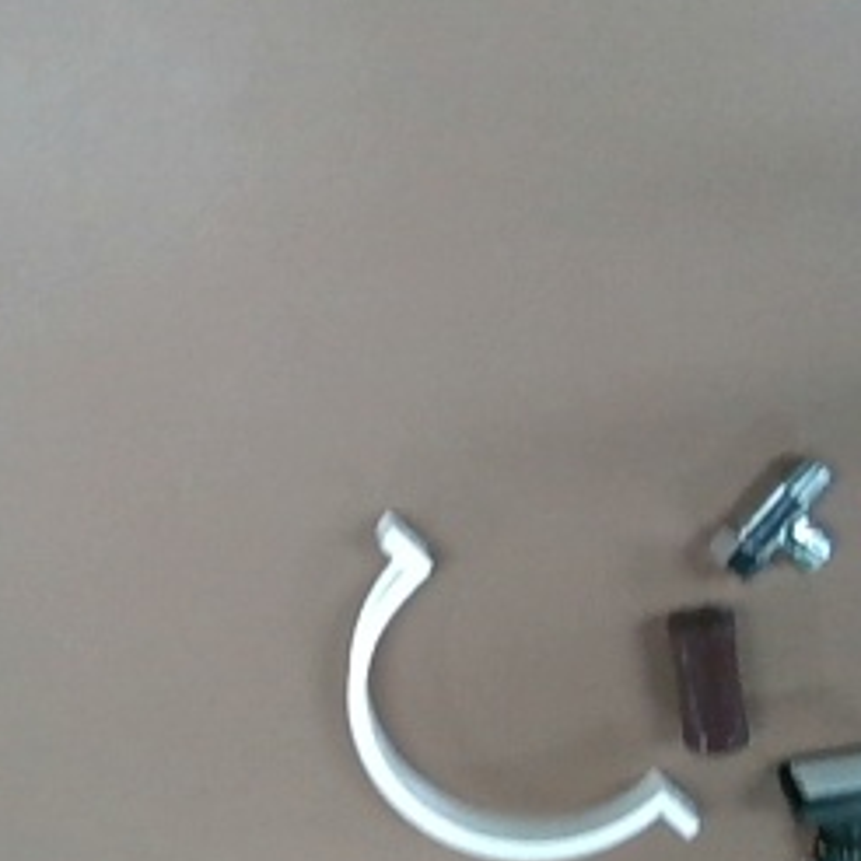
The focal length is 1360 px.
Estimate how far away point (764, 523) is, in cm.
58.2
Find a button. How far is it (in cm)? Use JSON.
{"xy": [845, 785], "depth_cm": 60.6}
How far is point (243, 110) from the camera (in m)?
0.56
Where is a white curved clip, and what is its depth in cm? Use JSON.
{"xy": [411, 799], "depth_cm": 62.1}
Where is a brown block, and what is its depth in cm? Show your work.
Pixel: (705, 677)
Endpoints: (699, 607), (716, 753)
Apparent size = √((716 - 699)² + (753 - 607)²) = 147 px
Real size ≈ 6.6 cm
Distance from the camera = focal length · real size / apparent size = 1360 · 6.6 / 147 = 61.1 cm
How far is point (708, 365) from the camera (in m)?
0.58
